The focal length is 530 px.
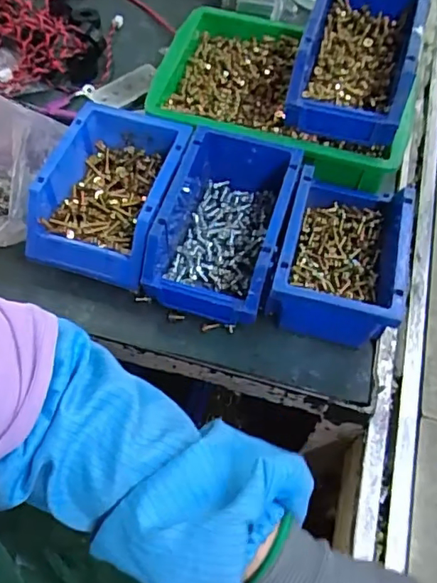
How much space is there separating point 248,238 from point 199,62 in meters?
0.218

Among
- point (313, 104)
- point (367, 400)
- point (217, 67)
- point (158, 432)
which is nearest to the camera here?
point (158, 432)

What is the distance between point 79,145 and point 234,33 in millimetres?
234

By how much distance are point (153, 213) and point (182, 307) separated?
8.4cm

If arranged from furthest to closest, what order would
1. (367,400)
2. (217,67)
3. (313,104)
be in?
(217,67), (313,104), (367,400)

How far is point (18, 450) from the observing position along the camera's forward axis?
0.956 ft

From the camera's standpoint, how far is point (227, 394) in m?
0.480

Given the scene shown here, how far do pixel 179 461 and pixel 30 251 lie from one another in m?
0.266

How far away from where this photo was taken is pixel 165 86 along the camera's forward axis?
54.1 centimetres

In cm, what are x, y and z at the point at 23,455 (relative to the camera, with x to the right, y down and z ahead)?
(-11.0, 9.2, 29.3)

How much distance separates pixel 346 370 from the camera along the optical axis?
0.456 metres

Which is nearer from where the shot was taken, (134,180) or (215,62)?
(134,180)

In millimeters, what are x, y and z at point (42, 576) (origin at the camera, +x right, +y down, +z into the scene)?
(-131, 213, 382)

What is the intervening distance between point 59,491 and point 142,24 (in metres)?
0.619

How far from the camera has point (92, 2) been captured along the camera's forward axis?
74.4cm

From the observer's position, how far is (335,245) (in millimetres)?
499

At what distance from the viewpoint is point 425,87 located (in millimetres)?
733

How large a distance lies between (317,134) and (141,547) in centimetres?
38.6

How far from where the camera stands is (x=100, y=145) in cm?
53.2

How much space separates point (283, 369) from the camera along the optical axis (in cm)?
44.7

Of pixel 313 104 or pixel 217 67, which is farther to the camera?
pixel 217 67

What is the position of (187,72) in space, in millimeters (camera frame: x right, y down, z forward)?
(-34, -232, 580)

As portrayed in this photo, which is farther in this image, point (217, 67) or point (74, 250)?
point (217, 67)
